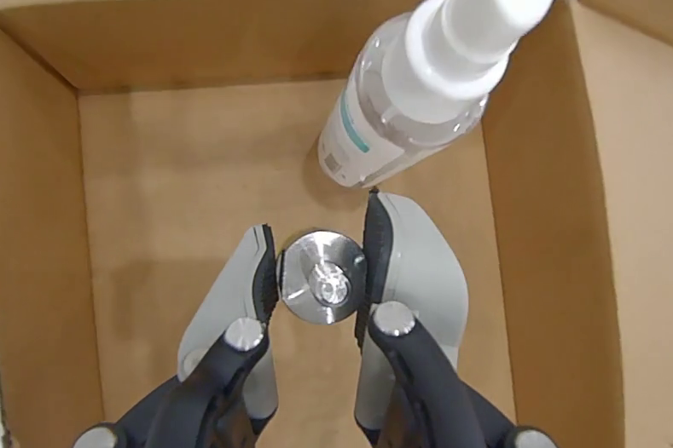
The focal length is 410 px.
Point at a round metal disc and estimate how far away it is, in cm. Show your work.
Location: (334, 282)
Edge pixels: (321, 230), (321, 324)
Apparent size = 324 - 230 = 94 px
Actual size ≈ 2.6 cm
Distance from the camera = focal length * actual size / apparent size = 410 * 2.6 / 94 = 11.3 cm
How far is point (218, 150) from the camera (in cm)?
20.0
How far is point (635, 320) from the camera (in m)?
0.159
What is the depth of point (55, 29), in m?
0.144
